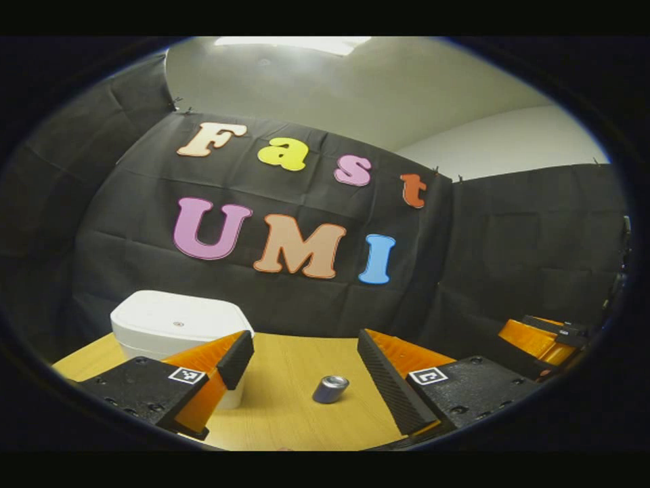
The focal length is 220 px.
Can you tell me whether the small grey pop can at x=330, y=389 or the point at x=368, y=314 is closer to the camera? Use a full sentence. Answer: Weighing the small grey pop can at x=330, y=389 against the point at x=368, y=314 for camera distance, the nearer is the small grey pop can at x=330, y=389.
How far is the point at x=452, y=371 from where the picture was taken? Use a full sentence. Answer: Relative to the camera, the point at x=452, y=371 sits at a depth of 2.6 inches.
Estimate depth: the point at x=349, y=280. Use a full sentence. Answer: Seen from the camera, the point at x=349, y=280 lies at a depth of 34.6 inches.
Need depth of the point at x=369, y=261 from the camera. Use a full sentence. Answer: The distance between the camera and the point at x=369, y=261 comes out to 34.5 inches.
